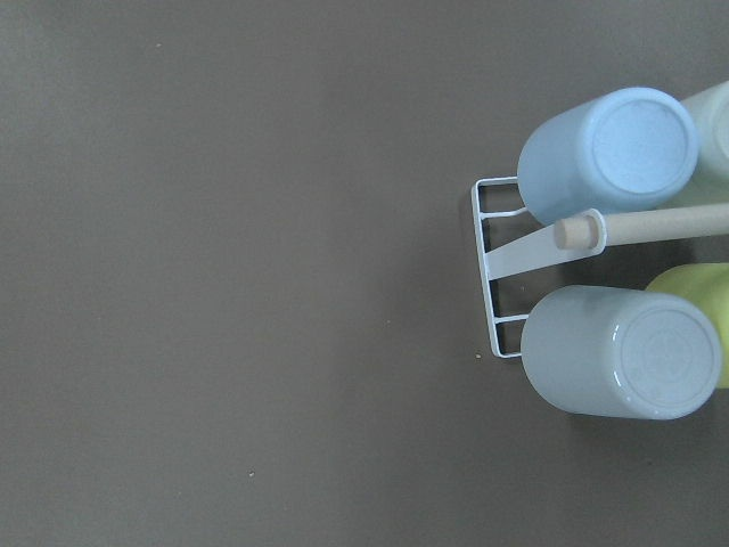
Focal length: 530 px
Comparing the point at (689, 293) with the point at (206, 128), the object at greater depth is the point at (206, 128).
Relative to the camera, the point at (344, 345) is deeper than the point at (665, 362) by 6.0 in.
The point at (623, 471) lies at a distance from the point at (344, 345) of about 8.9 in.
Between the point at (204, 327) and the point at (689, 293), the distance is 12.2 in.
